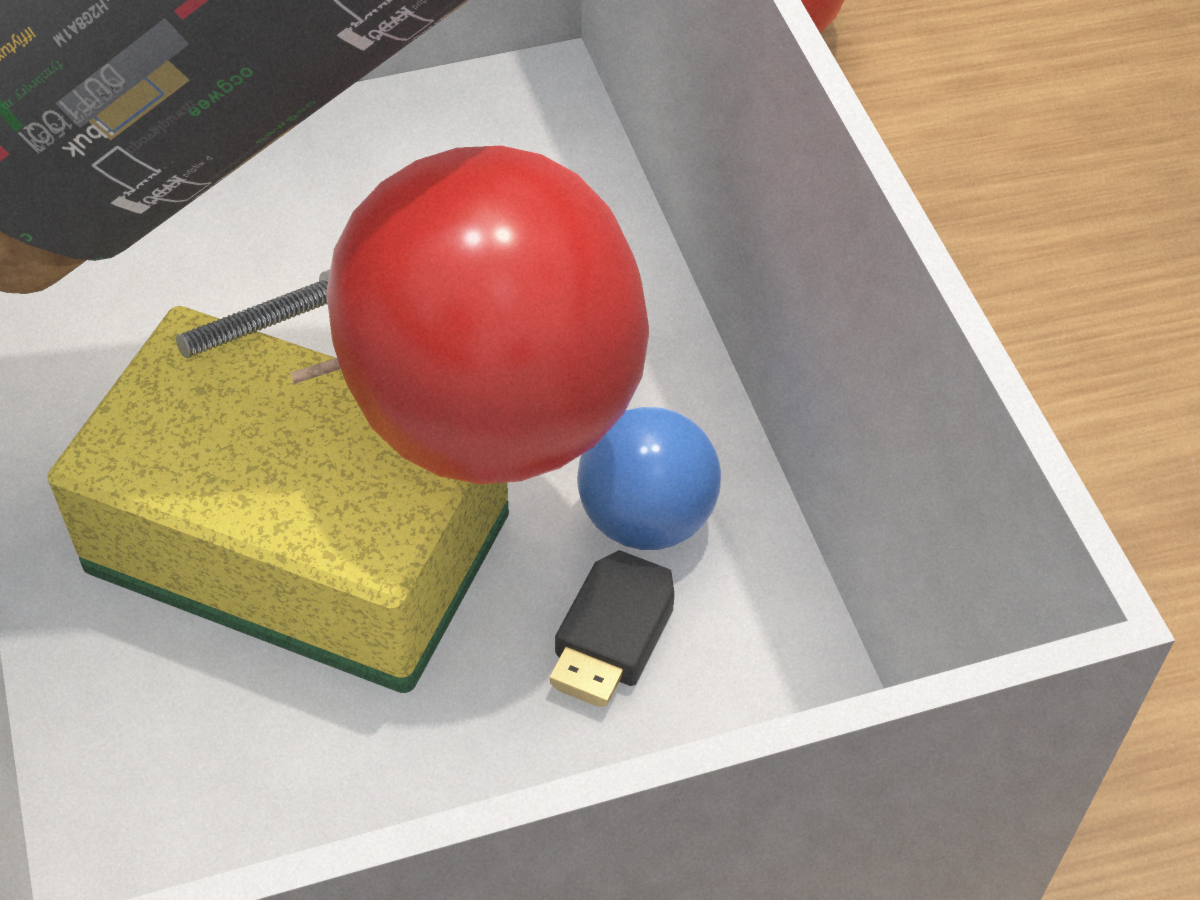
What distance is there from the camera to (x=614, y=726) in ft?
1.318

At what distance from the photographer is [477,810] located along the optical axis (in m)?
0.262

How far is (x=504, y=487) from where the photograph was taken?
0.423 m

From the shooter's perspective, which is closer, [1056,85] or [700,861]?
[700,861]

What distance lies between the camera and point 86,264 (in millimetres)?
483

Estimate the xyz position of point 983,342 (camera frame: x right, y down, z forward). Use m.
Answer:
(0.067, -0.019, 0.317)

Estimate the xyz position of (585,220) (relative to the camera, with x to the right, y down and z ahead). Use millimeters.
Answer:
(-3, -45, 354)

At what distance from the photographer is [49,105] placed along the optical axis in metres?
0.329

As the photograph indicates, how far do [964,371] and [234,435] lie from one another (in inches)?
6.55

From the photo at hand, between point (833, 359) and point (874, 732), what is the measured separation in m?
0.132

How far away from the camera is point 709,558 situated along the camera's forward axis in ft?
1.408

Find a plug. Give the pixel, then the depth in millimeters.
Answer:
(612, 627), 407 millimeters

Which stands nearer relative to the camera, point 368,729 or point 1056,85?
point 368,729

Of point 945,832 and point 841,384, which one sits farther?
point 841,384

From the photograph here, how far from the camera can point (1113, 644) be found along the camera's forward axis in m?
0.280

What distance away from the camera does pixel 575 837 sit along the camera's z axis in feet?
0.885

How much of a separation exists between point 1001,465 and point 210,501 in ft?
0.562

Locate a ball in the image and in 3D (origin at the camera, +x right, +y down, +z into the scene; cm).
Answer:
(650, 479), at (1.1, 0.7, 40.6)

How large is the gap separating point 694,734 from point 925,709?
0.133 meters
